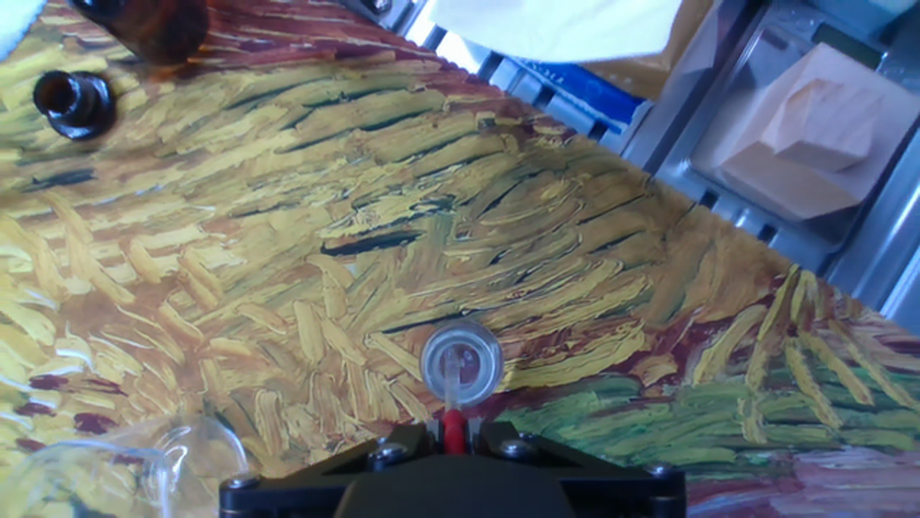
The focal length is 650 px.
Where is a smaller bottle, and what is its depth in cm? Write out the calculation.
Location: (72, 95)
Edge pixels: (74, 72), (74, 138)
Span in the image = 138 − 72 = 66 px
Real span ≈ 4.1 cm
Depth = focal length × real span / span in the image = 650 × 4.1 / 66 = 40.4 cm
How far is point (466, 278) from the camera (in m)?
0.400
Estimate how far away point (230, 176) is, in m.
0.412
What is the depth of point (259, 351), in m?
0.403
